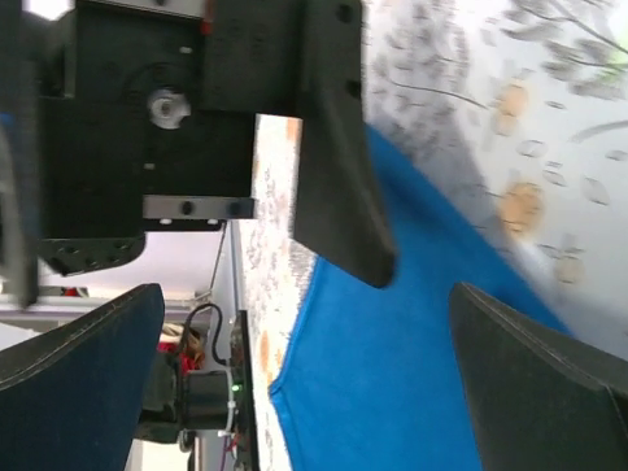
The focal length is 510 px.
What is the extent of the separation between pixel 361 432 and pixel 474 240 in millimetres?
135

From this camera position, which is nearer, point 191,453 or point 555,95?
point 555,95

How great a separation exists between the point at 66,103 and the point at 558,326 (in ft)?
0.573

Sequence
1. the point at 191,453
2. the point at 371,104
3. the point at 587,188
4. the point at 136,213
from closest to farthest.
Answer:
the point at 587,188 → the point at 136,213 → the point at 371,104 → the point at 191,453

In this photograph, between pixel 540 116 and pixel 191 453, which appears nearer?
pixel 540 116

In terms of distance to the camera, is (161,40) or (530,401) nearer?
(530,401)

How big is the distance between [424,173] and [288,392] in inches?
8.68

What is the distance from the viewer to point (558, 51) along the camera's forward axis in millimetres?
158

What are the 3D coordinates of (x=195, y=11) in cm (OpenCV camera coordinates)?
(-4.6, -8.6, 19.4)

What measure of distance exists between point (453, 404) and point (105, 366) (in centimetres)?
13.3

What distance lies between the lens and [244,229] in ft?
2.132

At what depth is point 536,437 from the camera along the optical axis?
3.65 inches

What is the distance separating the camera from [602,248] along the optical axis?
137 mm

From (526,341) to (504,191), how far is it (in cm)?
9.0

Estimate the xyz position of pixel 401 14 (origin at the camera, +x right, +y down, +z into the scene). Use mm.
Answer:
(46, -116, 266)

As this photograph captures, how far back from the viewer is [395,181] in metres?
0.240

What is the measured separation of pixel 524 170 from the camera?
168 mm

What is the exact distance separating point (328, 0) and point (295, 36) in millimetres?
20

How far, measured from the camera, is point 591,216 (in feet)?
0.464

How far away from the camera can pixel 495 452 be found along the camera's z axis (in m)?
0.114

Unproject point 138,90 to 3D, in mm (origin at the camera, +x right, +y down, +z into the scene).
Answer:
(-68, -57, 197)

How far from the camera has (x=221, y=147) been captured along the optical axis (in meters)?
0.216

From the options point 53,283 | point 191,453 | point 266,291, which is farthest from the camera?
point 191,453
